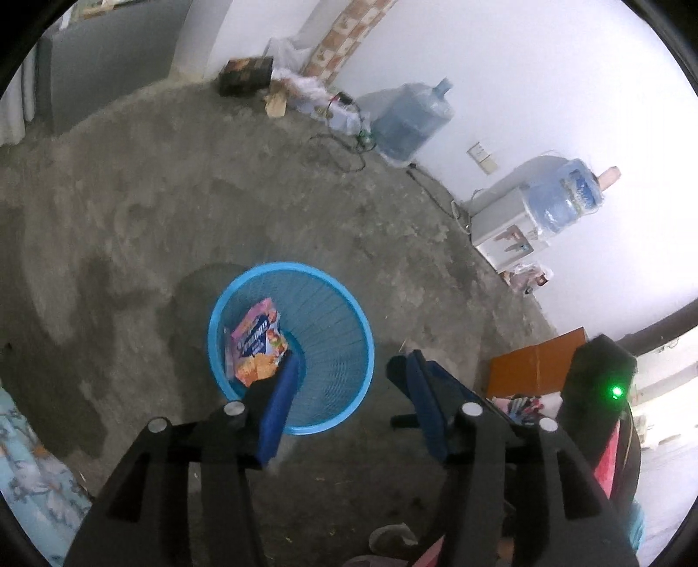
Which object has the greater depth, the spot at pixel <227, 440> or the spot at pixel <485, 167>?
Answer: the spot at pixel <485, 167>
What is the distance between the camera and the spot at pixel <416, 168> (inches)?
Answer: 48.5 inches
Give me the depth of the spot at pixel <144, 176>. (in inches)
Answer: 19.3 inches
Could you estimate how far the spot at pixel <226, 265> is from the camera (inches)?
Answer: 21.4 inches
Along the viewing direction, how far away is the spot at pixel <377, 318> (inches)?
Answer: 28.4 inches
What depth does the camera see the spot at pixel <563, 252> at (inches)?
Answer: 49.9 inches
